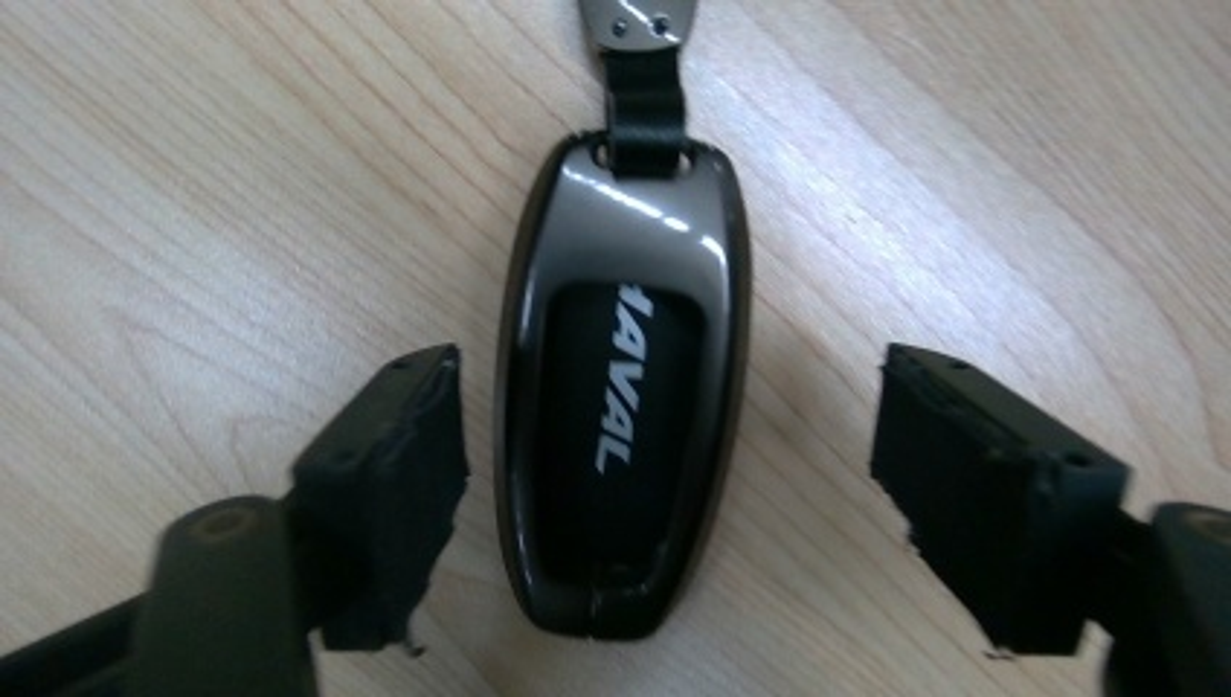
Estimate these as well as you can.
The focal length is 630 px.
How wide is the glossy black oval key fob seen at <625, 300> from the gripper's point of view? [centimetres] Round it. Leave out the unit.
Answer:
4
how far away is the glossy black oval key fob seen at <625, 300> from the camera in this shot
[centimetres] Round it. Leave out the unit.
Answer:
11
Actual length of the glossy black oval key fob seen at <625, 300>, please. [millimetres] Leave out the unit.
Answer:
81
